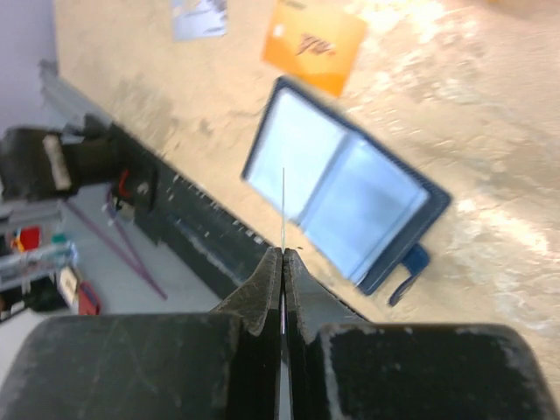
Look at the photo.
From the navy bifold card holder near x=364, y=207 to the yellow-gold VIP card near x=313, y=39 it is 0.13 meters.
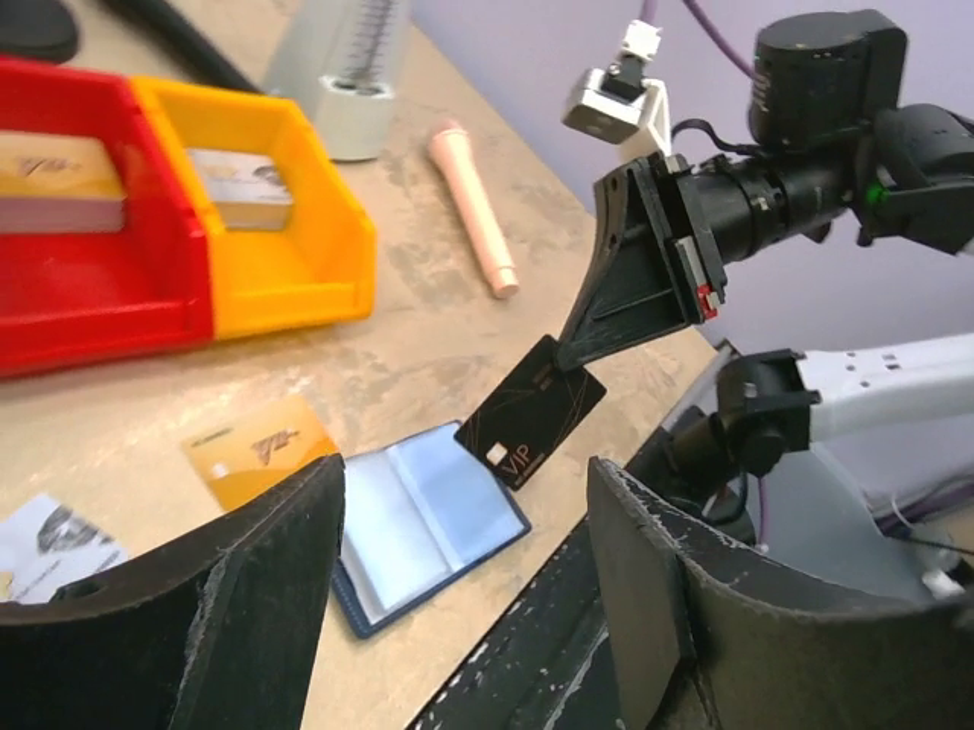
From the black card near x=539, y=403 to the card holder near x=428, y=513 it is 0.11 meters.
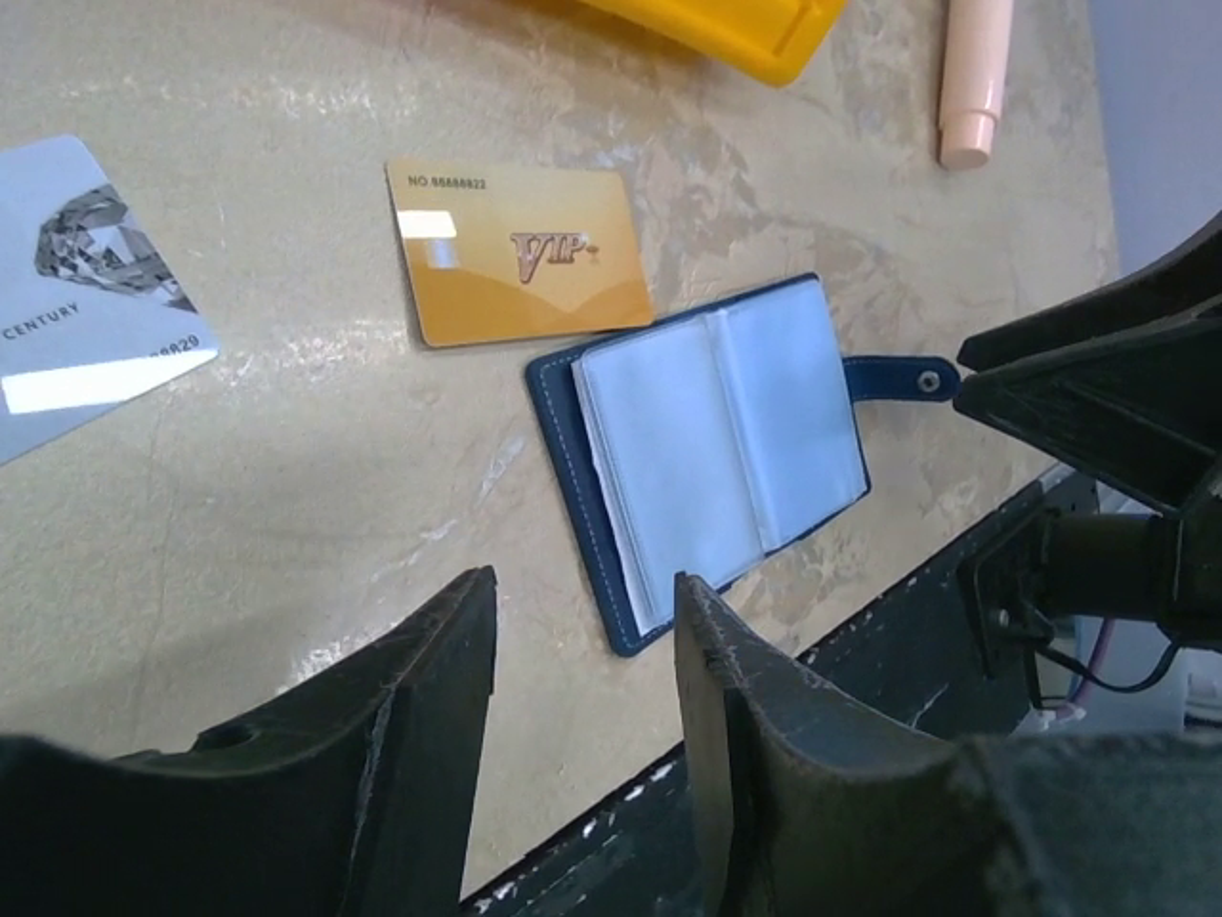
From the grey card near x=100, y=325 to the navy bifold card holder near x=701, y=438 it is 0.18 meters.
